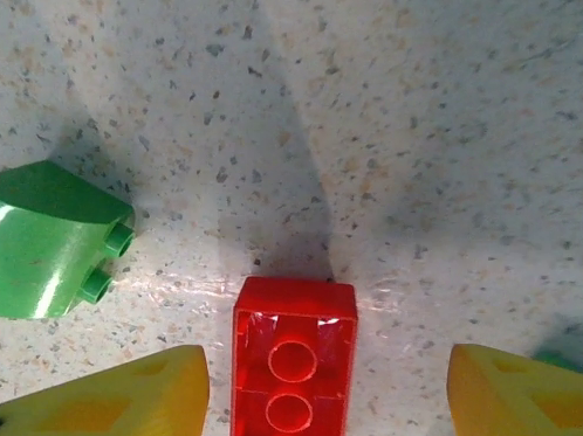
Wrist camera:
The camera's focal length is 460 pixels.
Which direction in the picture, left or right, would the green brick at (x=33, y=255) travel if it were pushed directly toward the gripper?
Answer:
right
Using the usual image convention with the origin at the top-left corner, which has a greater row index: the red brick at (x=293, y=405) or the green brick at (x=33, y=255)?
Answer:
the red brick
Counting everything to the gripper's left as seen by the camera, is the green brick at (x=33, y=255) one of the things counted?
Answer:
yes
